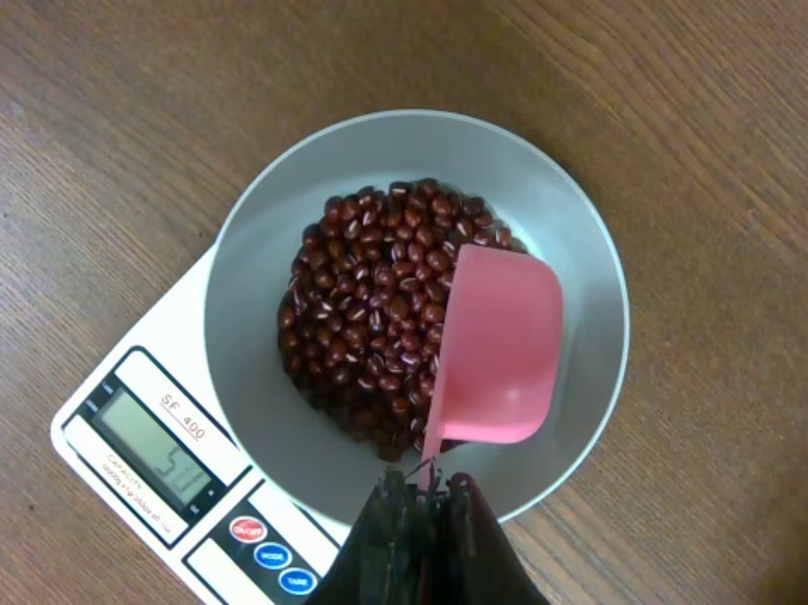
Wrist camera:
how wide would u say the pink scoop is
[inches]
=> 1.0
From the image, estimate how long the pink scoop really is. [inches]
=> 1.7
